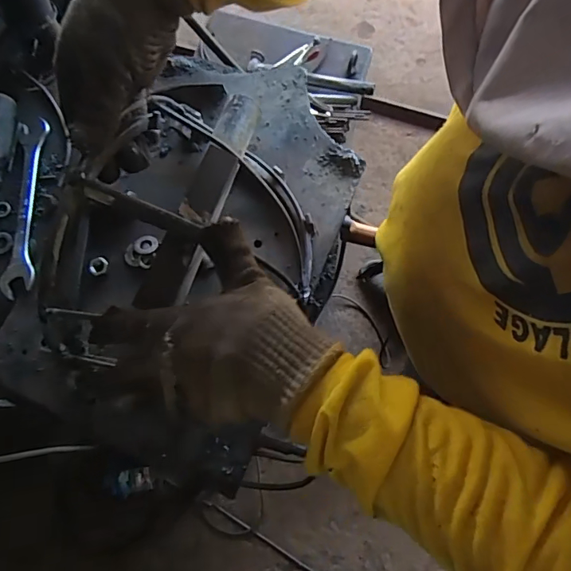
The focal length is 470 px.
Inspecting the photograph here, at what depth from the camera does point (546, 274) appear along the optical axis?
0.211 m

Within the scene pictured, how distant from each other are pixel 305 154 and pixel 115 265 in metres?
0.221

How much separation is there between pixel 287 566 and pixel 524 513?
3.545ft

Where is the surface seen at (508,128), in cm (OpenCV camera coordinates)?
(8.9, -6.2, 18.8)

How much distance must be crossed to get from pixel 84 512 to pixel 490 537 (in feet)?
4.178

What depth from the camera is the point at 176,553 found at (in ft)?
3.790

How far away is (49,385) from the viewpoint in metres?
0.435

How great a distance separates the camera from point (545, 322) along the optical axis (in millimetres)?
217

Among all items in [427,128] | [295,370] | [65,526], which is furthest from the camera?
[427,128]

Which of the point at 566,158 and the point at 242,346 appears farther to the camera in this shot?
the point at 242,346

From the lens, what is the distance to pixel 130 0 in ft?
1.029

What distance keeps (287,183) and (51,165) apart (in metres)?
0.272

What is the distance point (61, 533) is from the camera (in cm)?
124.2

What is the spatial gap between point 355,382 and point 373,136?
1283mm

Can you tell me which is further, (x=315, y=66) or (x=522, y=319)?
(x=315, y=66)

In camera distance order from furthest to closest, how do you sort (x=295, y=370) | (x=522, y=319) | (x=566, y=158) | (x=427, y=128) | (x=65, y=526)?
(x=427, y=128) > (x=65, y=526) > (x=295, y=370) > (x=522, y=319) > (x=566, y=158)

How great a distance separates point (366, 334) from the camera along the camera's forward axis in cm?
127.2

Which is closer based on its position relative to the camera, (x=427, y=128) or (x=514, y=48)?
(x=514, y=48)

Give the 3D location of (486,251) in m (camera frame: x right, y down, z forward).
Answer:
(0.109, -0.018, 0.252)

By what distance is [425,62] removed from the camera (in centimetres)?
150.2

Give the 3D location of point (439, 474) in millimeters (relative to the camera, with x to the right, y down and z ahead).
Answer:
(80, 98, 238)

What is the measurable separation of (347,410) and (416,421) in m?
0.038

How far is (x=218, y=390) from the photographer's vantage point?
0.941ft
